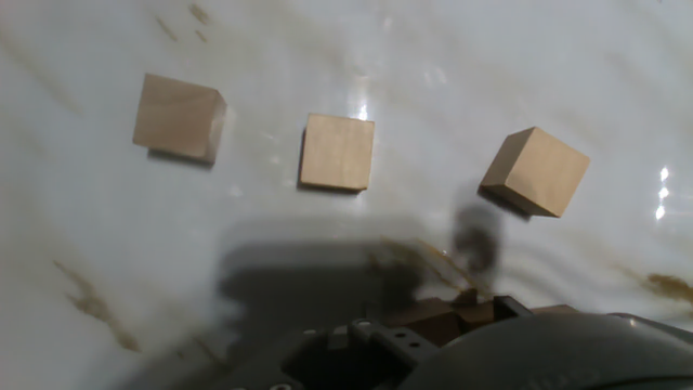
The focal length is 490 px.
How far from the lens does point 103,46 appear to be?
0.228 m

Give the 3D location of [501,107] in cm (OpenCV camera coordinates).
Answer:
(7.5, -4.5, 24.7)

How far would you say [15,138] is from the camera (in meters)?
0.224

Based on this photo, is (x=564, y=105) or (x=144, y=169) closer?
(x=144, y=169)

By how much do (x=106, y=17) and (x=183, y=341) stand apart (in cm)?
15.5

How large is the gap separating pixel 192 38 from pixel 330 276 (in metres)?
0.131

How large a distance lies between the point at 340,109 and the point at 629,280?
0.563ft

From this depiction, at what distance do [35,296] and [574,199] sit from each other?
263 mm

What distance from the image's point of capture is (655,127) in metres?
0.255

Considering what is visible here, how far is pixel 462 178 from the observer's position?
9.64 inches

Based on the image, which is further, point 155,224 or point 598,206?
point 598,206

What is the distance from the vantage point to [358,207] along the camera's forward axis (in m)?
0.240

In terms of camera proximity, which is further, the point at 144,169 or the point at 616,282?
the point at 616,282

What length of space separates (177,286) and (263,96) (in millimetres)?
99

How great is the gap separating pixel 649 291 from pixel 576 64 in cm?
12.3

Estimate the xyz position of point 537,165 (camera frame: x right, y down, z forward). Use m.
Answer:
(0.081, -0.014, 0.217)

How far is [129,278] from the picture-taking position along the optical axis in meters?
0.229

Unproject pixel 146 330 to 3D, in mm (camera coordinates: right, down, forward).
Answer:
(-96, 62, 230)

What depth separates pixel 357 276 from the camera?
23.9 cm

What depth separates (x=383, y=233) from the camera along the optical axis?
0.241 meters

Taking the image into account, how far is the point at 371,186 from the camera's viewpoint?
9.46 inches
